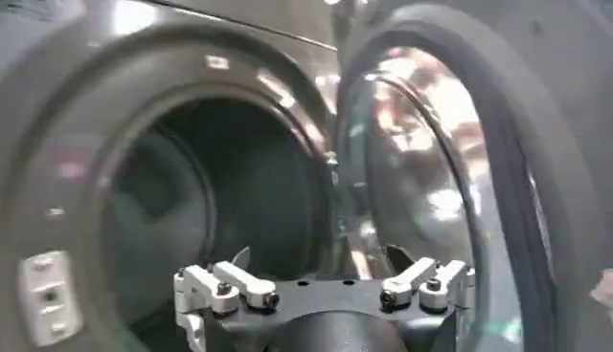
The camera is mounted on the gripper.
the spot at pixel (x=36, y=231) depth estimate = 11 inches
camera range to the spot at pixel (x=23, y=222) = 11 inches
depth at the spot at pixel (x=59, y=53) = 12 inches
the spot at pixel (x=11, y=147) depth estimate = 11 inches
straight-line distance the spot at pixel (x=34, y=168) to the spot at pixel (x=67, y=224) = 2 inches
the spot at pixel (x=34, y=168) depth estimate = 12 inches
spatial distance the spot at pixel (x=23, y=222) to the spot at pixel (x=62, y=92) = 5 inches
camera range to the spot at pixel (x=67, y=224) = 12 inches
